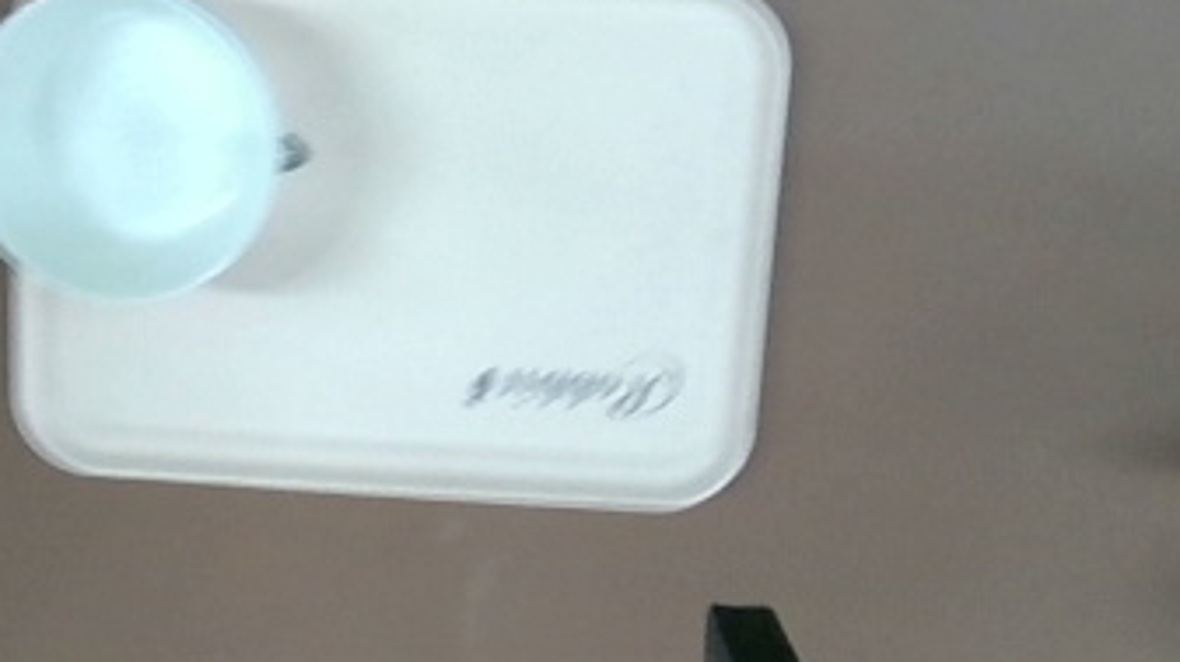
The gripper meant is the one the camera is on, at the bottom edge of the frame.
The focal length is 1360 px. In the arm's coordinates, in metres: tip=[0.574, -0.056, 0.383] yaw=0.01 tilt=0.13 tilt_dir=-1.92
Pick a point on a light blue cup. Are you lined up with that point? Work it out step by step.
Light blue cup: at (117, 152)
Going straight down, the gripper lands at: (438, 86)
Offset right in the image ≈ -0.126 m
Offset up in the image ≈ -0.022 m
Image right, in the arm's axes = (cos(yaw), sin(yaw)) = (cos(0.01), sin(0.01)) = (1.000, 0.010)
Image up, in the arm's axes = (-sin(yaw), cos(yaw)) = (-0.010, 1.000)
Move = offset right × image right + offset up × image up = -0.126 × (1.000, 0.010) + (-0.022) × (-0.010, 1.000) = (-0.126, -0.023) m
Target = tip + move = (0.574, -0.056) + (-0.126, -0.023) = (0.448, -0.079) m
Distance to move = √((-0.126)² + (-0.023)²) = 0.128 m
Lined up (within 0.02 m)? 0.128 ≥ 0.02, so no
